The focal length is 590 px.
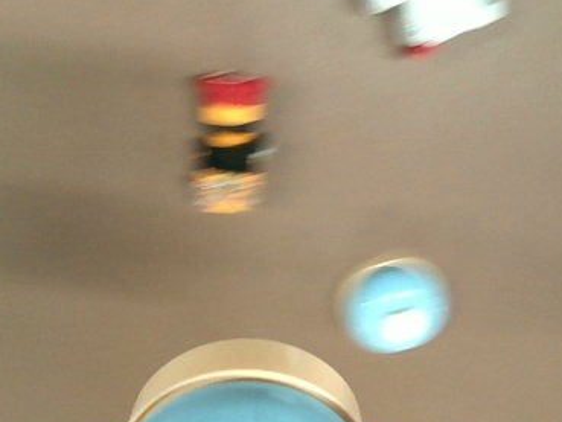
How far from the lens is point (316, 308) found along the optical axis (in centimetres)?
39.9

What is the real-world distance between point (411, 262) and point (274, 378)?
27.6cm

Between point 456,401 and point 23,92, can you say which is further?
point 456,401

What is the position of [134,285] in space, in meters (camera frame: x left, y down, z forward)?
(0.096, 0.049, 0.387)

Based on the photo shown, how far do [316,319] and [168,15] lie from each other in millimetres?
213

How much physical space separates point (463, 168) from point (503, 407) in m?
0.19

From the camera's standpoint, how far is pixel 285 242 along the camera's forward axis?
384mm

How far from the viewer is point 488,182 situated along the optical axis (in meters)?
0.38

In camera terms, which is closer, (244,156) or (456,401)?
(244,156)

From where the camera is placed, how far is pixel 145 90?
352 mm

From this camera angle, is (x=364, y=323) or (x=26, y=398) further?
(x=26, y=398)

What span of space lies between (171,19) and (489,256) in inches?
9.93

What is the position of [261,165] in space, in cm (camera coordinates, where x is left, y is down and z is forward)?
(1.2, -2.8, 36.9)

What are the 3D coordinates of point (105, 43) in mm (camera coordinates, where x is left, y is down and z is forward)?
(101, -96, 344)

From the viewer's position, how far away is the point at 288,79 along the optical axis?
1.165ft

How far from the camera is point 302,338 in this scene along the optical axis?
1.329 ft

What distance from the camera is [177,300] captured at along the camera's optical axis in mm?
391

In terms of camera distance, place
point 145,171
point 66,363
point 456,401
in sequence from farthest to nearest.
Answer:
point 456,401, point 66,363, point 145,171

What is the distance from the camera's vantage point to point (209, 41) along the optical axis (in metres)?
0.35

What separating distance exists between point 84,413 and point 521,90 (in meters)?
0.36

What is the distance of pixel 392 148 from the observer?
1.216 feet

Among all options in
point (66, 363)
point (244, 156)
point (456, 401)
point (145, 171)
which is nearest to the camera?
point (244, 156)

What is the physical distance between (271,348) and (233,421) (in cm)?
2.3
